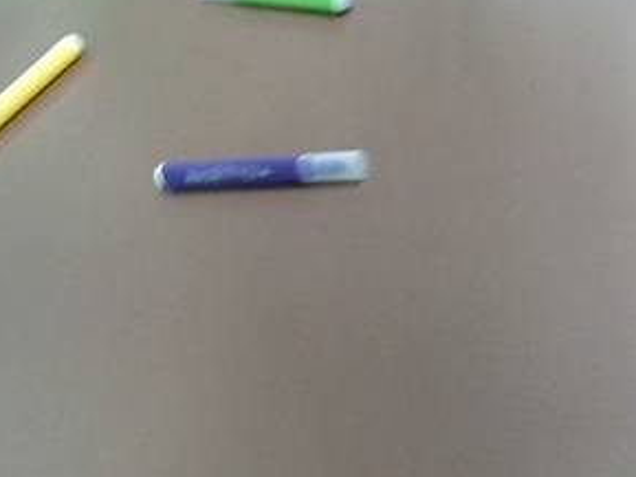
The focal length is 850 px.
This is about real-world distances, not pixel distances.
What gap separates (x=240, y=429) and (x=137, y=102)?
0.282 meters

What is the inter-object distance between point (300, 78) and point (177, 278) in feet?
0.508

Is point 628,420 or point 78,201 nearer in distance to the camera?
point 628,420

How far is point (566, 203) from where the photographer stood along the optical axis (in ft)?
1.315

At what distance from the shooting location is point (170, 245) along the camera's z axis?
492 mm

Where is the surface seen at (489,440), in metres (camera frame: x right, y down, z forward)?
(0.070, 0.083, 0.339)

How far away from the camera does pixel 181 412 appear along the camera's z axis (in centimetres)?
41.3

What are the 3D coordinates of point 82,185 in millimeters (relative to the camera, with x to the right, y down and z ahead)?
(-145, -32, 558)

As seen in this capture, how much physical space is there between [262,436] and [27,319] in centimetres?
18.1

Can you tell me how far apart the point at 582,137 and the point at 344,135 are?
13.8cm

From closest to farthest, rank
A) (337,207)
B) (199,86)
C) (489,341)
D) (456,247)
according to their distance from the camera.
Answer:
(489,341) → (456,247) → (337,207) → (199,86)

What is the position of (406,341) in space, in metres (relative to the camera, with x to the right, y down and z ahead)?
(0.040, 0.047, 0.387)

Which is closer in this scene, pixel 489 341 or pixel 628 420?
pixel 628 420

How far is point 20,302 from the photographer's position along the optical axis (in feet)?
1.673

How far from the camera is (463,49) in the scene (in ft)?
1.646

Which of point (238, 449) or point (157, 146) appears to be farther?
point (157, 146)

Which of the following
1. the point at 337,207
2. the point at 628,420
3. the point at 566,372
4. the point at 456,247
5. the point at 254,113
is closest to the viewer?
the point at 628,420

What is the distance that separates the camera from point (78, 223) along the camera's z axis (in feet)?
1.758

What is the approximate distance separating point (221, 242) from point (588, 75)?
0.219 meters

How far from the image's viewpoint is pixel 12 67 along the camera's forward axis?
0.690 m

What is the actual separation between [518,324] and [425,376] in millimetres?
47

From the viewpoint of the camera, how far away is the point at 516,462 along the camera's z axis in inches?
12.92

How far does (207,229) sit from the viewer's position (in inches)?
19.21
